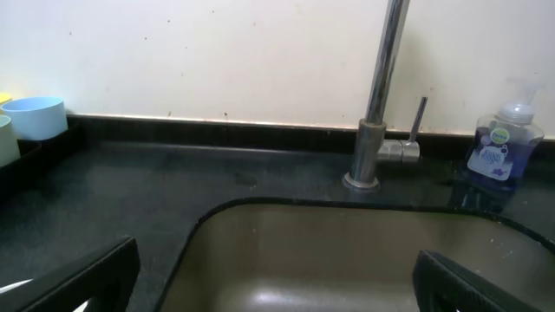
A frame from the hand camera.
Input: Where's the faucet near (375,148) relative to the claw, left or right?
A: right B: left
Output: A: right
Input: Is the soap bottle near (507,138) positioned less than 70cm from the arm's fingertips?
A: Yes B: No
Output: A: Yes
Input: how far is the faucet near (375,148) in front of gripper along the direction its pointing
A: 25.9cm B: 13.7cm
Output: A: 25.9cm
